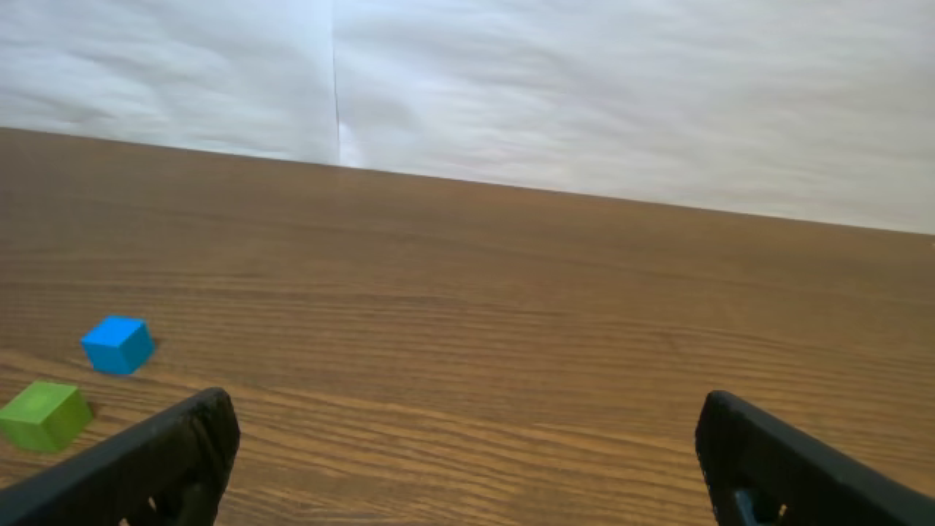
Q: If the image were cropped to keep only x >= width / 2, would the green cube @ column 43, row 417 be cut out?
A: yes
Q: If a hook dragged the blue cube @ column 119, row 347 horizontally until it reached the nearer side edge of the picture, would it move right or left?
A: left
